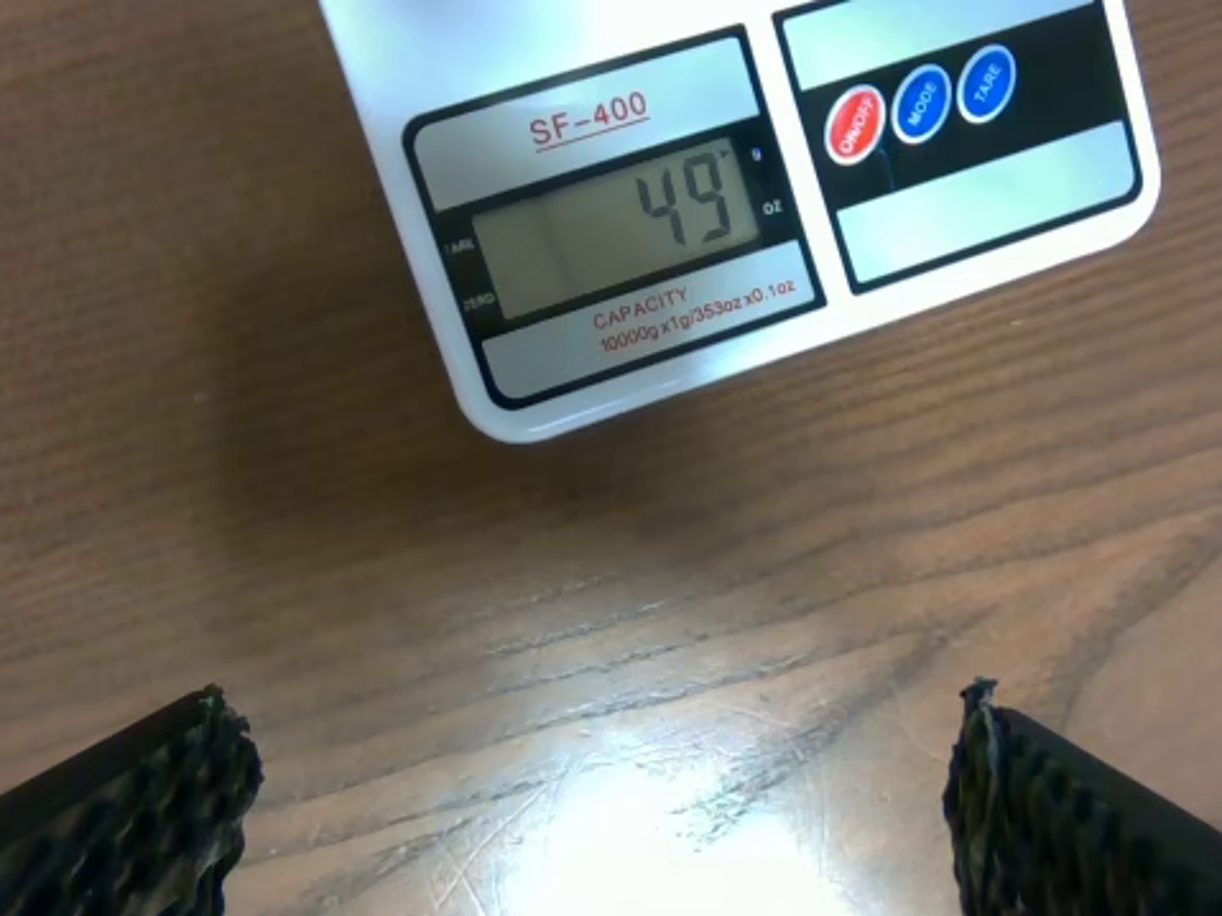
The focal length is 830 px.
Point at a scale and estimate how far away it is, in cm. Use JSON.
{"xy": [700, 182], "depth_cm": 15.4}
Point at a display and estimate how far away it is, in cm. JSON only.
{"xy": [644, 218], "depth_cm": 15.3}
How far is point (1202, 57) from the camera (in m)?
0.19
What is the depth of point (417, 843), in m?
0.16
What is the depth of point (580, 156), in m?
0.15
